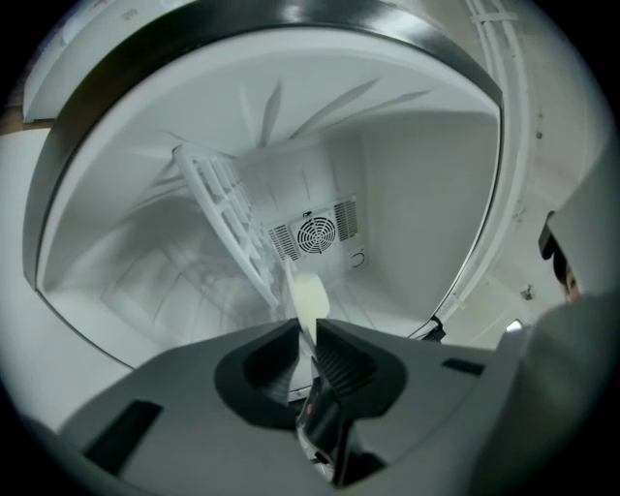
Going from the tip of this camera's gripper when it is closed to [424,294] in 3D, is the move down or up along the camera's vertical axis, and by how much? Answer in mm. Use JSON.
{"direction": "down", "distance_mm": 38}

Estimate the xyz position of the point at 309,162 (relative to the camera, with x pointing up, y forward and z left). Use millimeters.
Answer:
(137, 216, 0)

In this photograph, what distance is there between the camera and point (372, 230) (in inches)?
12.60

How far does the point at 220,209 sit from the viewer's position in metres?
0.073

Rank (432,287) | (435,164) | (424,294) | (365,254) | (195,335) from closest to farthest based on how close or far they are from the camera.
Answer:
(435,164), (195,335), (432,287), (424,294), (365,254)

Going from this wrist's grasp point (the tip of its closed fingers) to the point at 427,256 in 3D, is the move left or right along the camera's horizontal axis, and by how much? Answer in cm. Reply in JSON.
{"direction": "right", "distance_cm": 18.4}

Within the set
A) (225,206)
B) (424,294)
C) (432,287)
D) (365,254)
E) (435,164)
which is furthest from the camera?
(365,254)

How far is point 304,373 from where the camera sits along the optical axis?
23.8 cm

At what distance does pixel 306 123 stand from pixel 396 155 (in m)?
0.153

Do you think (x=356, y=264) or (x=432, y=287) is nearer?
(x=432, y=287)

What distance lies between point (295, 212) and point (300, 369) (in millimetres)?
310

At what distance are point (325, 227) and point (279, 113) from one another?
0.228 metres

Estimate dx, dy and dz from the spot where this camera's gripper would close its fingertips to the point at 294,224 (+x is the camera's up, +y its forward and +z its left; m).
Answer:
(0.096, 0.154, 0.037)

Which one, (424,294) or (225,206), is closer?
(225,206)

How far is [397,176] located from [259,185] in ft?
0.711

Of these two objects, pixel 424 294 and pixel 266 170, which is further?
pixel 424 294

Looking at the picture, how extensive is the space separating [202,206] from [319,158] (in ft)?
0.693

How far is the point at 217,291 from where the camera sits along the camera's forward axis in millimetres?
276

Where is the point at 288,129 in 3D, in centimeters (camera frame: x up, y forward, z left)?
(10.0, 10.3, 1.8)

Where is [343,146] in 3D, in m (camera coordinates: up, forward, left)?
(0.171, 0.217, -0.057)

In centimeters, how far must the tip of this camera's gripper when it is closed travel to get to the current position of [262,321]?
30.4

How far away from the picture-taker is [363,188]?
0.270m

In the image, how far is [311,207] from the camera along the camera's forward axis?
26.2cm

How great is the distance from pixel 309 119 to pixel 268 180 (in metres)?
0.138

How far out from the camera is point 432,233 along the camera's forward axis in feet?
0.582

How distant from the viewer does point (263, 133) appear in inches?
3.74

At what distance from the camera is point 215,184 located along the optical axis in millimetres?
81
